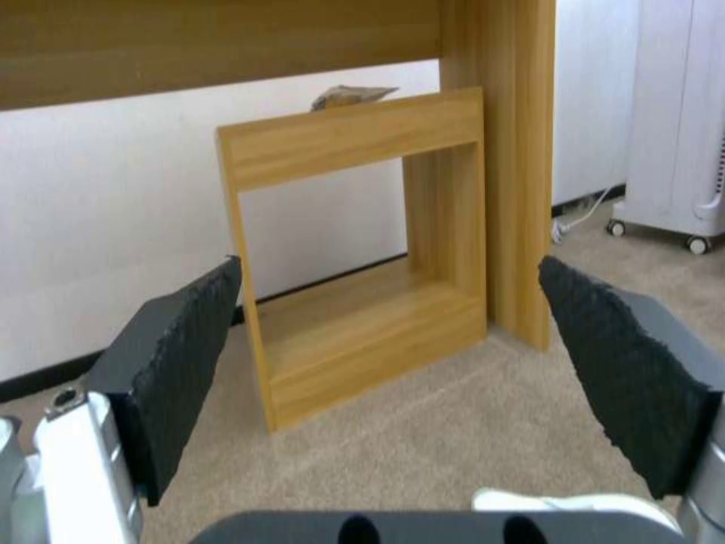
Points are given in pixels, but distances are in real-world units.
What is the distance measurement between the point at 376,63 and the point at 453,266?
1.521 ft

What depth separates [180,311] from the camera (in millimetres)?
87

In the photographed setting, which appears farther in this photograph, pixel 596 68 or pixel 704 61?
pixel 596 68

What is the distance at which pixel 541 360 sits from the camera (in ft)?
2.868

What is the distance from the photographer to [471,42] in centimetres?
91.2

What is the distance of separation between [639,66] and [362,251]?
1067 mm

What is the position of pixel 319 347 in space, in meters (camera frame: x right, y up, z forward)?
(-0.107, -0.138, 0.865)

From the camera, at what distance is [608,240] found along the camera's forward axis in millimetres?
1419

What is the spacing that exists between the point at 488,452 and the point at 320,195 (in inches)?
33.66

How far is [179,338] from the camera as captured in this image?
0.083 m

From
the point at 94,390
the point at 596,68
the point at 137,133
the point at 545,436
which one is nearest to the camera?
the point at 94,390

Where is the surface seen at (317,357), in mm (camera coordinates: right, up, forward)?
(-106, -149, 829)

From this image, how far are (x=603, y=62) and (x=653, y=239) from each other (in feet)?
2.381

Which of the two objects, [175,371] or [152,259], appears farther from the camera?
[152,259]

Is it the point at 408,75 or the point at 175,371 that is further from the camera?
the point at 408,75

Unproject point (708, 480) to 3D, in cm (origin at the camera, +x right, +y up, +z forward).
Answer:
(6.7, -3.1, 7.1)

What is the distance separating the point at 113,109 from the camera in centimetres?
100.8

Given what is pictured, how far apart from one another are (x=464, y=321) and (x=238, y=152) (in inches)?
24.50

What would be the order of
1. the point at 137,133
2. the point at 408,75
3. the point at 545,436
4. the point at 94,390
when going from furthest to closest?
the point at 408,75, the point at 137,133, the point at 545,436, the point at 94,390

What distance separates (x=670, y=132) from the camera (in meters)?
1.199

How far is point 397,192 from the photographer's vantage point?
4.629 ft

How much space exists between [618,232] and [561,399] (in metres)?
0.962

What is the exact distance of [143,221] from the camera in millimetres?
1086
